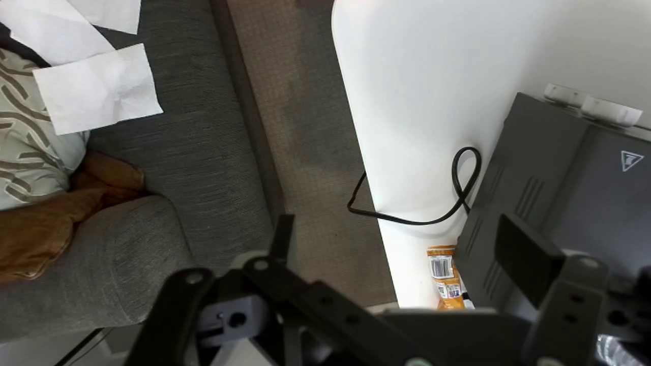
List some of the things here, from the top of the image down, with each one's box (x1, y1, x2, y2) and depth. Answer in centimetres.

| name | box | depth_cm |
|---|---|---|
| gray sofa | [0, 0, 283, 343] | 88.4 |
| white paper napkin | [0, 0, 115, 66] | 82.3 |
| white paper napkin | [34, 44, 163, 135] | 84.9 |
| patterned pillow | [0, 49, 88, 210] | 80.7 |
| dark gray appliance | [454, 94, 651, 316] | 28.9 |
| black power cord | [347, 146, 482, 226] | 48.9 |
| brown cushion | [0, 152, 144, 283] | 73.4 |
| orange packet | [427, 245, 465, 310] | 50.6 |

